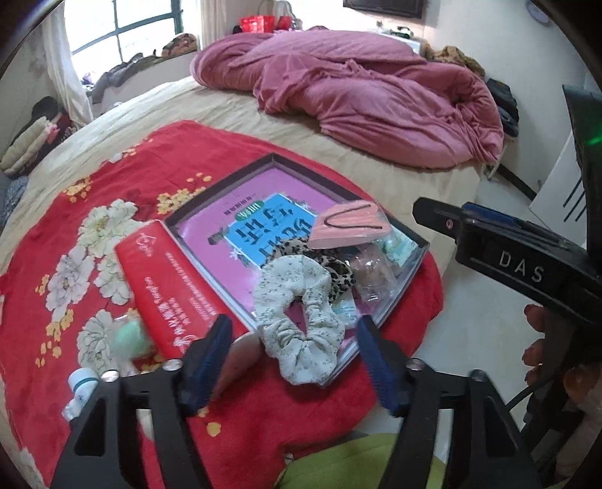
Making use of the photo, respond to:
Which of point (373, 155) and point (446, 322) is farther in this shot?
point (446, 322)

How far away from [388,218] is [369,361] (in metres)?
0.246

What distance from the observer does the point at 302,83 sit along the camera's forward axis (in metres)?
0.452

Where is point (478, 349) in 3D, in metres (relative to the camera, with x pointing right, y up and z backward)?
(0.714, -0.363, -0.653)

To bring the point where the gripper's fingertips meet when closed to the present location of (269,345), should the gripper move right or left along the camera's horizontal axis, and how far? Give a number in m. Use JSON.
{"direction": "left", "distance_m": 0.022}

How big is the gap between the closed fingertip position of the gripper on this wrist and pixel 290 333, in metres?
0.058

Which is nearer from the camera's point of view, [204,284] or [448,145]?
[204,284]

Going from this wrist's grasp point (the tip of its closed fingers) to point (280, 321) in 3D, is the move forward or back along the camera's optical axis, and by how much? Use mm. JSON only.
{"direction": "forward", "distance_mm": 56}

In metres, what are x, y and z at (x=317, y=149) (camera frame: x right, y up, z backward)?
(0.044, 0.228, -0.456)

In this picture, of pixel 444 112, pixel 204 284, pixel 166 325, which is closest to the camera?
pixel 166 325

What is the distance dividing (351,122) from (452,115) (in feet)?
1.085

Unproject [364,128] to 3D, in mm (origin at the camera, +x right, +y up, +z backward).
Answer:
(140, 269, -415)

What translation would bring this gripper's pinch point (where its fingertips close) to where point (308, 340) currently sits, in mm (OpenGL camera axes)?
(10, -35, -57)

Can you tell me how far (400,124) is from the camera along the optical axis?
0.399 meters

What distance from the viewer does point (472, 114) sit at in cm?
43.1

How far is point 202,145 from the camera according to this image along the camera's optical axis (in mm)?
478

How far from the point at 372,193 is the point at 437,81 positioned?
0.487 meters

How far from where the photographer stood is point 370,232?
9.23 inches

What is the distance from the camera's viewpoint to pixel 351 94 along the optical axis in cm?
39.9

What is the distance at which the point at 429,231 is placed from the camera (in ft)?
1.109

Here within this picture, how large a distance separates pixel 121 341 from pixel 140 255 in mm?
103

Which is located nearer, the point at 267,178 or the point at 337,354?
the point at 337,354

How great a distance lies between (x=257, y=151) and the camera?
44.2 centimetres

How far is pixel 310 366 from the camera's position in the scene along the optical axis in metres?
0.174

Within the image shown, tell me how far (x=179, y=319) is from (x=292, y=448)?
15.8cm

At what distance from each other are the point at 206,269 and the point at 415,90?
2.059 feet

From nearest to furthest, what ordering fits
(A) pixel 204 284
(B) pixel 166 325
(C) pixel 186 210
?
(B) pixel 166 325, (A) pixel 204 284, (C) pixel 186 210
